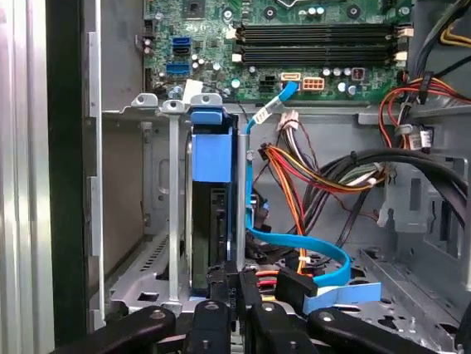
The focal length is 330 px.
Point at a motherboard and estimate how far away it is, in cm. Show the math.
Pixel: (243, 25)
Edges: (144, 29), (412, 29)
Apparent size = 412 − 144 = 268 px
Physical size ≈ 24.0 cm
Distance from the camera = focal length × physical size / apparent size = 330 × 24.0 / 268 = 29.6 cm
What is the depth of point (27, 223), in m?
0.374
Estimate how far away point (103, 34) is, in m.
0.240
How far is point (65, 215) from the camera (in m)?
0.177
